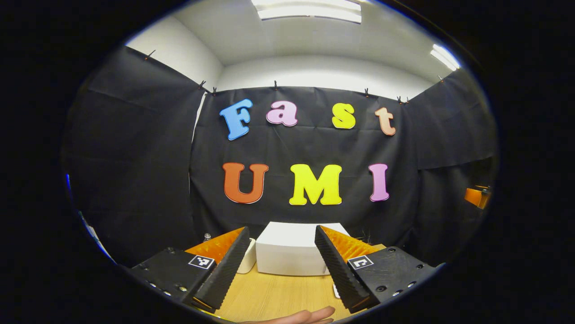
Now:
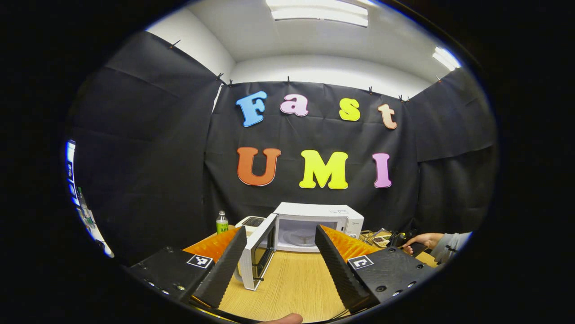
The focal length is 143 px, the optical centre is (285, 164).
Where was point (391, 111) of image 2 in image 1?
[390, 115]
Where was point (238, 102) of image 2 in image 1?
[222, 113]
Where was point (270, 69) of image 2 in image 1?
[259, 73]
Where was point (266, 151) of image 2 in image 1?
[252, 167]
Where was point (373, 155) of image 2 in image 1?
[369, 167]
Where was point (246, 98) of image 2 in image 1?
[231, 108]
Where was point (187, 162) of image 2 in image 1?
[172, 180]
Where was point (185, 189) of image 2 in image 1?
[173, 208]
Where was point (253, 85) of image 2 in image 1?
[237, 92]
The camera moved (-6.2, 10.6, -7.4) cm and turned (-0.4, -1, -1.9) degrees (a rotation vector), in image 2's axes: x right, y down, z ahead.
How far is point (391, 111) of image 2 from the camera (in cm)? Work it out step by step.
Same point in image 1: (390, 115)
Lens distortion: too large to triangulate
Estimated depth ≈ 94.9 cm
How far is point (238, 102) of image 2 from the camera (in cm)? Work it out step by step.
Same point in image 1: (222, 113)
Lens distortion: too large to triangulate
Estimated depth ≈ 104.4 cm
